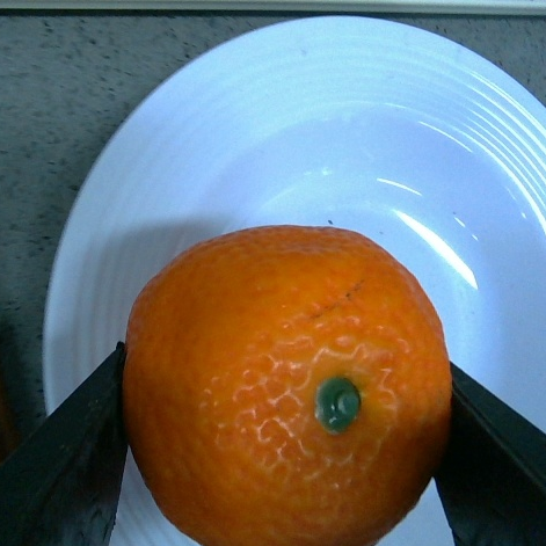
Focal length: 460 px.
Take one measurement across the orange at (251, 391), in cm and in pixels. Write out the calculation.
True size ≈ 5.9 cm
Edge pixels: (123, 391), (450, 391)
Size in pixels = 450 - 123 = 327 px
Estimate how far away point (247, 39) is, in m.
0.147
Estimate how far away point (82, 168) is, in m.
0.158
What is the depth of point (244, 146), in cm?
15.0
